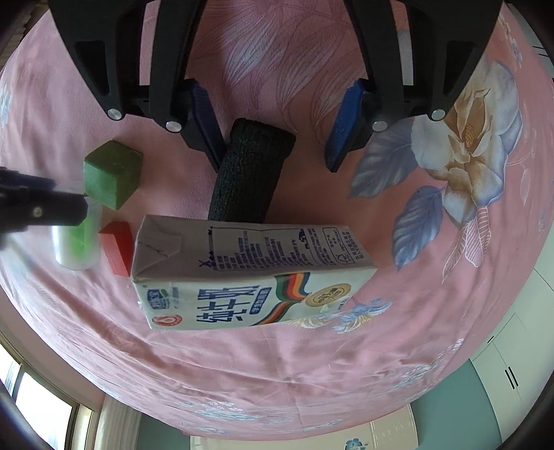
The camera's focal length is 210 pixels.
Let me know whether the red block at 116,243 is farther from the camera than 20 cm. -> no
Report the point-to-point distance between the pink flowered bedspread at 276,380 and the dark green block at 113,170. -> Roughly 34.0 cm.
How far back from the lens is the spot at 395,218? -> Around 14.0 cm.
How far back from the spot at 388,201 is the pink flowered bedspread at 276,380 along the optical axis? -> The pink flowered bedspread at 276,380 is 12.9 cm farther back.
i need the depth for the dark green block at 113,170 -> Maybe 9.1 cm.
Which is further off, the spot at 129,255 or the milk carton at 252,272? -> The spot at 129,255 is the more distant one.
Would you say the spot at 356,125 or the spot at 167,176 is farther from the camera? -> The spot at 167,176 lies farther out.
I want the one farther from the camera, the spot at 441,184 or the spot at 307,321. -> I think the spot at 307,321.
